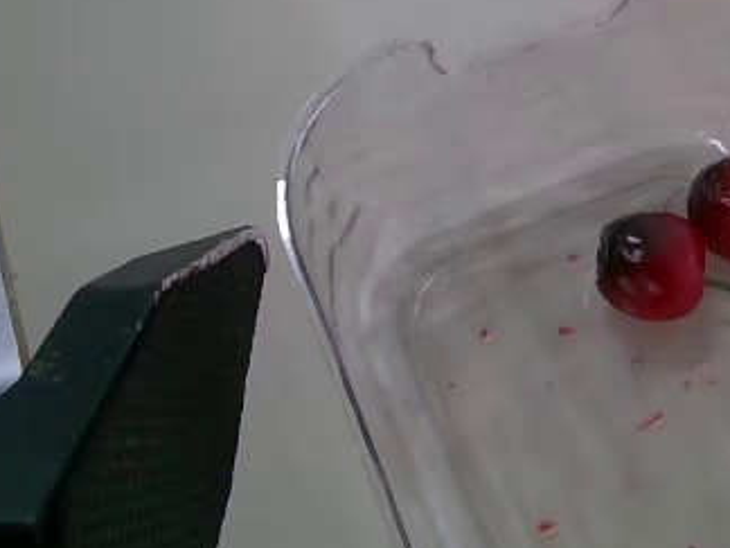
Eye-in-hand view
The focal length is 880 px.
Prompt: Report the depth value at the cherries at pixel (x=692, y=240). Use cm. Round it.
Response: 23 centimetres

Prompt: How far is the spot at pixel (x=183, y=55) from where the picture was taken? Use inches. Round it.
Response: 12 inches

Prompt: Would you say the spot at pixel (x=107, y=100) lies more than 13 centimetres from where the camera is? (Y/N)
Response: Y

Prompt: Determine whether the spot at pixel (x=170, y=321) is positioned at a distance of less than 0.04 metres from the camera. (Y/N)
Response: N

